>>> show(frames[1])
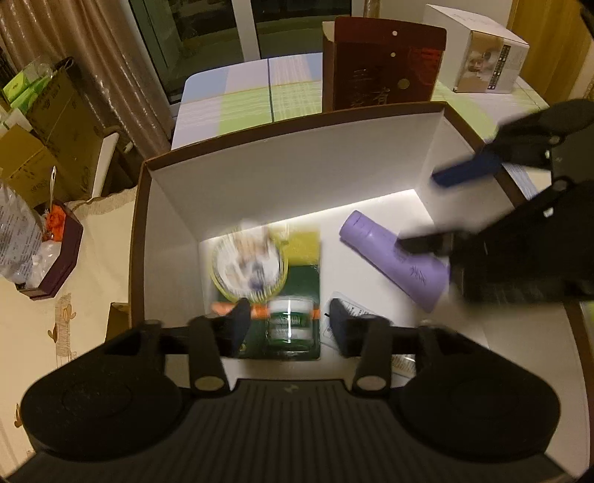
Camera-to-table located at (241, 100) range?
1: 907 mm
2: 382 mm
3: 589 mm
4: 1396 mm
2
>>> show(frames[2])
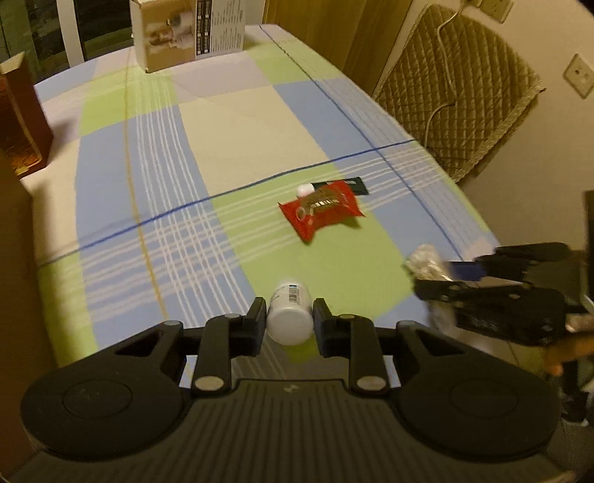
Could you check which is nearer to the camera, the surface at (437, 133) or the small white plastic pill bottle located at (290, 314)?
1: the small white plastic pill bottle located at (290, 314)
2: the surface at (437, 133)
1
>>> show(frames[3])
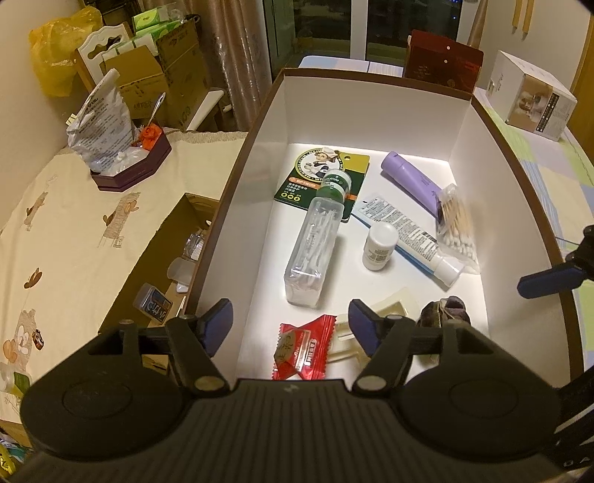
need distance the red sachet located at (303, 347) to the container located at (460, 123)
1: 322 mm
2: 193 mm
1
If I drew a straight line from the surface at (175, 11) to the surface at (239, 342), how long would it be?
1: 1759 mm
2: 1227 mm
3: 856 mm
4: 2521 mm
2
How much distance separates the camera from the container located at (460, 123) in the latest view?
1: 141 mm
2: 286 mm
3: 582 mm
2
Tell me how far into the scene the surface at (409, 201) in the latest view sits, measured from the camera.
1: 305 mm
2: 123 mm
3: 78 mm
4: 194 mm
1
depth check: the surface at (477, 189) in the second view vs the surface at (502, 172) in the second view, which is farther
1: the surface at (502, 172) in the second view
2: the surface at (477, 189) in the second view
2
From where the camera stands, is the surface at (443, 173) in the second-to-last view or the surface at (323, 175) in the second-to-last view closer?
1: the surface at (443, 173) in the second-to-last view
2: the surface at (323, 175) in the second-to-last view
2
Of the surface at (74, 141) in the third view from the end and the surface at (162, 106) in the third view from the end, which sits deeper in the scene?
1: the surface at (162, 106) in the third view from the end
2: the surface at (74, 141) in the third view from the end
1
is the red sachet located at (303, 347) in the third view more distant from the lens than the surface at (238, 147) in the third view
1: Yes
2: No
2
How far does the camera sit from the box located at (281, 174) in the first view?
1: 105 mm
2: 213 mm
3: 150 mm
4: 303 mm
2
